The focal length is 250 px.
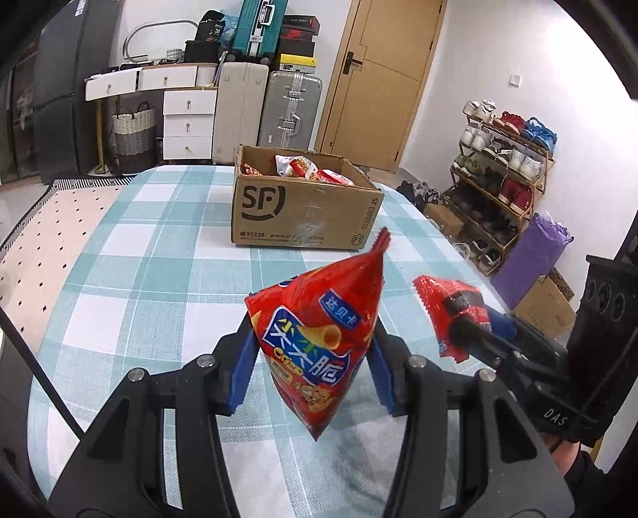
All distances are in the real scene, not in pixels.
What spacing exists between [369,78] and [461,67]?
1.080 metres

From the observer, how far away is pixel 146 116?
54.22 inches

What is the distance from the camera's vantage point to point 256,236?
15.48 inches

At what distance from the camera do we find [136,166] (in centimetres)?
155.3

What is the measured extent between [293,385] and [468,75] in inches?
114.50

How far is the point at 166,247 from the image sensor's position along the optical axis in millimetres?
363

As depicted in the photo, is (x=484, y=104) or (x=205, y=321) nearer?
(x=205, y=321)

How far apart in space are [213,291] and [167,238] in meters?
0.152

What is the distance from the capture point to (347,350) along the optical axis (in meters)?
0.087

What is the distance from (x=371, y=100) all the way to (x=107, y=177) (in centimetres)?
268.9

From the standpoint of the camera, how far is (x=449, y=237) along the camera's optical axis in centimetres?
164.4

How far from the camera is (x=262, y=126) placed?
1.696 meters

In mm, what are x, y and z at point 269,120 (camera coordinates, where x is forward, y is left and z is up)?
(1666, 324, 1004)

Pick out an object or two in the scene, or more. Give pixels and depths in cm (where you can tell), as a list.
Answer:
- red rectangular snack packet (443, 315)
- grey hard-shell suitcase (291, 112): 164.8 cm
- open brown cardboard box (303, 215): 38.0 cm
- wooden shoe rack (503, 167)
- beige perforated mat (44, 243)
- teal-and-white checked tablecloth (160, 279): 31.0 cm

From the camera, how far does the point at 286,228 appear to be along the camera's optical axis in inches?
15.39

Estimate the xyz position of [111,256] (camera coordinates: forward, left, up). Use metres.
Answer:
(0.308, 0.336, -0.008)

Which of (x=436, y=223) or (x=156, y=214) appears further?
(x=436, y=223)

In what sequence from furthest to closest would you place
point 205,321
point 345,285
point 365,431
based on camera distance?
point 205,321
point 365,431
point 345,285
